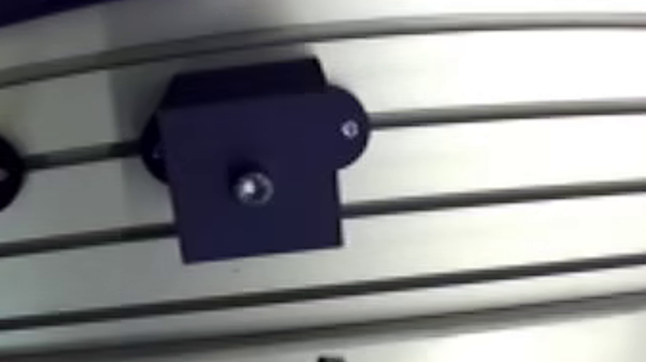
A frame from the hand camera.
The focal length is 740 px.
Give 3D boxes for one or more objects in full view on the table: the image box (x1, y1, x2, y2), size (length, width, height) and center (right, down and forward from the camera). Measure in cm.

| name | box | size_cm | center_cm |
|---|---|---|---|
| dark blue square block | [142, 59, 370, 262] | [11.3, 7.9, 7.3] | [-3.2, -1.5, 35.0] |

